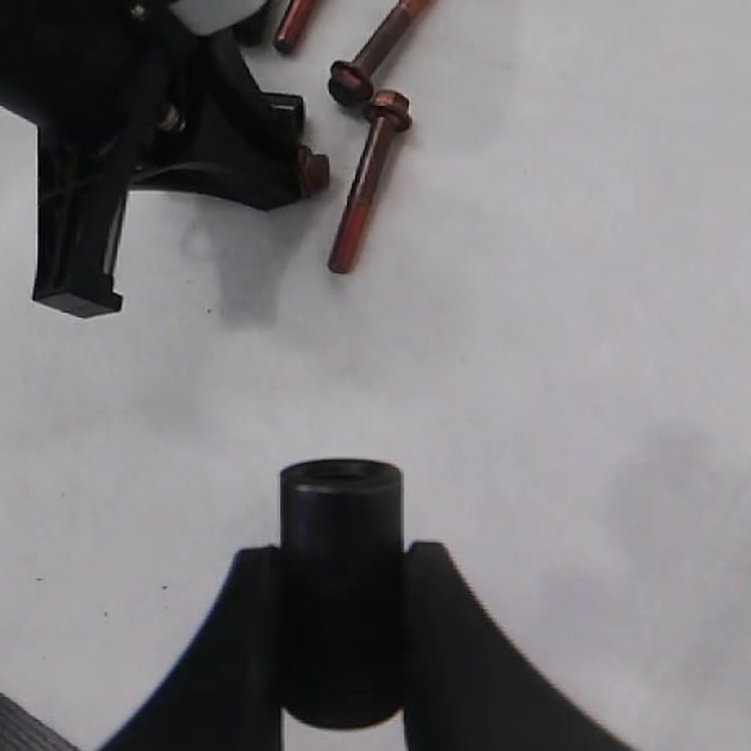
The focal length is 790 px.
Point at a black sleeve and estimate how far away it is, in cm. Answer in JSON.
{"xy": [341, 505], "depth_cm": 10.3}
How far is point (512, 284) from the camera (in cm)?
30.7
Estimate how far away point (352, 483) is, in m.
0.107
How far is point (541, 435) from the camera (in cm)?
29.0
